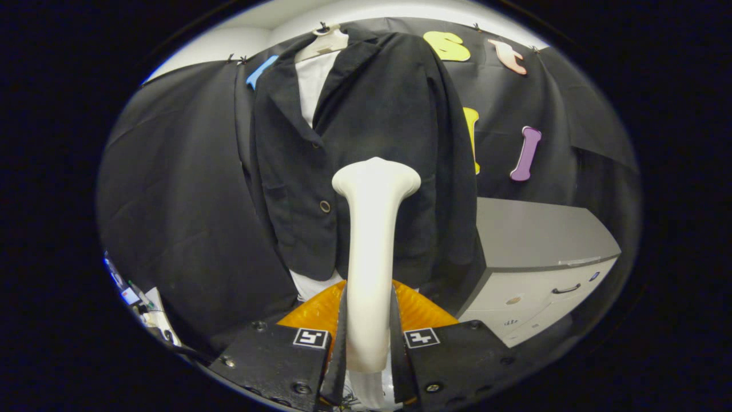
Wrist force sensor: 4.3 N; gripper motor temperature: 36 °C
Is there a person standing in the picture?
No, nobody is visible.
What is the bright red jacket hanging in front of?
The jacket is black; it hangs before a dark curtain.
Depth estimate for the black jacket seen at (366, 143), please. Report lengths in centimeters.
Roughly 24.9 cm
With the point at (270, 163) as zero, what's the depth of the point at (498, 119), in centimeters?
Roughly 18.7 cm
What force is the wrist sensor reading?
The wrist force sensor reads 4.3 N.
Given the white shirt seen at (311, 85) and the white garment steamer seen at (372, 240), return the one farther from the camera.
The white shirt
camera to the point at (475, 131) distance pls
Report lengths in centimeters.
Roughly 56.0 cm
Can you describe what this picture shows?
A gripper holds a white T-shaped device in front of a dark jacket and white shirt on a hanger, with colourful letter shapes on a black curtain and a grey cabinet to the right.
